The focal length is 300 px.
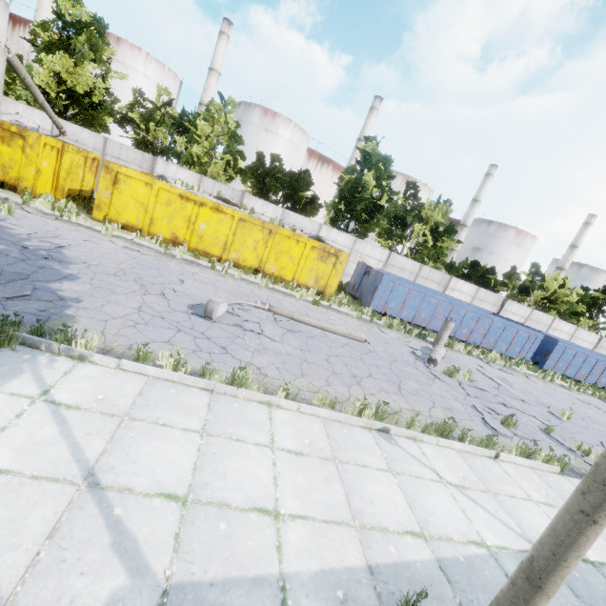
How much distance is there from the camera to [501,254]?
2295 inches

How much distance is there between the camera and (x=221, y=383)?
537 centimetres

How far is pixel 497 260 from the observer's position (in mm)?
58578

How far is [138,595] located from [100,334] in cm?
421

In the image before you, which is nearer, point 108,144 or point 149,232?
point 149,232

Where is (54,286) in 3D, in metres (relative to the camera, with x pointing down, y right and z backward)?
(-0.36, -5.27, -6.49)

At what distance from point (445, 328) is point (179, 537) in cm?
1443

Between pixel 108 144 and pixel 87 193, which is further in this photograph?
pixel 108 144

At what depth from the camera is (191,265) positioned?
12424 mm

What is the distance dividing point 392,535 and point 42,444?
4078mm

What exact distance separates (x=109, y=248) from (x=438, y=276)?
2255 centimetres

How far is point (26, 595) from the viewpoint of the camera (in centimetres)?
214

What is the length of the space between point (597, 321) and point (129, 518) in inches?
1935

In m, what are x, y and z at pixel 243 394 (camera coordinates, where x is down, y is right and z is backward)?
(1.56, -1.01, -5.19)

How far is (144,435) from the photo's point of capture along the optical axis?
375 cm

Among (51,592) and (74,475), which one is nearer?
(51,592)

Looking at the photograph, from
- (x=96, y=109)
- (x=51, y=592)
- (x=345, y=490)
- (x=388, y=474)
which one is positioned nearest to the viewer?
(x=51, y=592)

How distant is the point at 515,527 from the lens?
4696 millimetres

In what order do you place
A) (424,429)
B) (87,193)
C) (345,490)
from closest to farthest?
(345,490), (424,429), (87,193)

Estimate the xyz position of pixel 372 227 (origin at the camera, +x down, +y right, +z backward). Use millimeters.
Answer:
(-6483, 5909, -25955)

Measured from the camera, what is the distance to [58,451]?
3.18 m

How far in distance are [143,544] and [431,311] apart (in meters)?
17.4

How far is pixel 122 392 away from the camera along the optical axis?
4.31 meters
